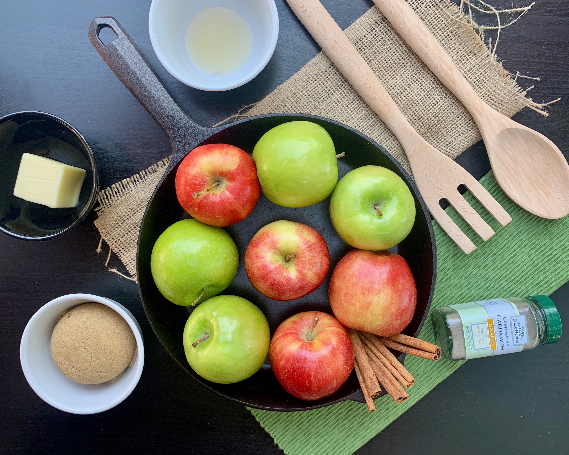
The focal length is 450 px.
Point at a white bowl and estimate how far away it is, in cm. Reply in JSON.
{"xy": [56, 379], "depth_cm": 40.9}
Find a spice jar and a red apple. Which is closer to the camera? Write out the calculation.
Spice jar: pixel (496, 326), depth ≈ 39.9 cm
Red apple: pixel (312, 355), depth ≈ 35.7 cm
Compare the depths: 35.7 < 39.9
Closer to the camera: red apple
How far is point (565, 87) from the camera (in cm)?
44.4
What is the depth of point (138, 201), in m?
0.442
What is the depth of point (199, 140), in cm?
39.6
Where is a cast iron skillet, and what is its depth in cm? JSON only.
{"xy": [248, 227], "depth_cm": 42.8}
